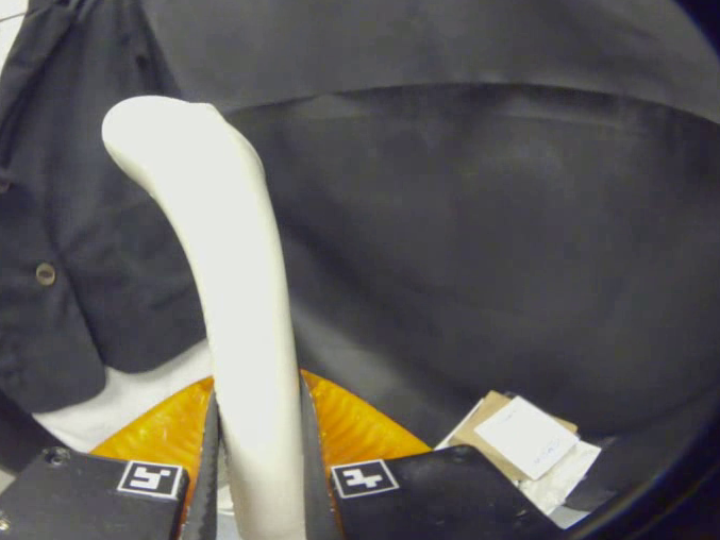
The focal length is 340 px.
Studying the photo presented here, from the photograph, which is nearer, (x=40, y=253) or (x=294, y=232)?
(x=40, y=253)

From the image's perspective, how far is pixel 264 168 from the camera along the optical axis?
62.9 cm

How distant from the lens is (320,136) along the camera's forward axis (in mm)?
522

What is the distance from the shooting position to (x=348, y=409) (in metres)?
0.114

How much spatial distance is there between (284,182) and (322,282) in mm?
259

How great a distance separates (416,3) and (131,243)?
0.509m

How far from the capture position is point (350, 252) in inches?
25.37

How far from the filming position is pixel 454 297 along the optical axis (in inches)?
22.63

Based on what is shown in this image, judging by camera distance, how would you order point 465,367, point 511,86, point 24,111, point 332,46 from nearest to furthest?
point 24,111 < point 511,86 < point 332,46 < point 465,367

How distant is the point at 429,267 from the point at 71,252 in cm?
51.5

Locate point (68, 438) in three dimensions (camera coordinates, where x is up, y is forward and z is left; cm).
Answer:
(-30.6, 29.7, 38.4)

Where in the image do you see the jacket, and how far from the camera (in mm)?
(34,202), 221 mm

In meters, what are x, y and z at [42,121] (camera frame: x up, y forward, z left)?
(0.174, 0.201, 0.315)

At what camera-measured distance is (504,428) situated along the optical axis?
52.4 centimetres

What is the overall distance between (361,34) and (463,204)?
31.3 cm

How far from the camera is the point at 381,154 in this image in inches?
19.30

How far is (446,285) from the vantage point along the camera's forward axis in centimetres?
57.1

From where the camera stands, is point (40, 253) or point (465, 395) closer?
point (40, 253)
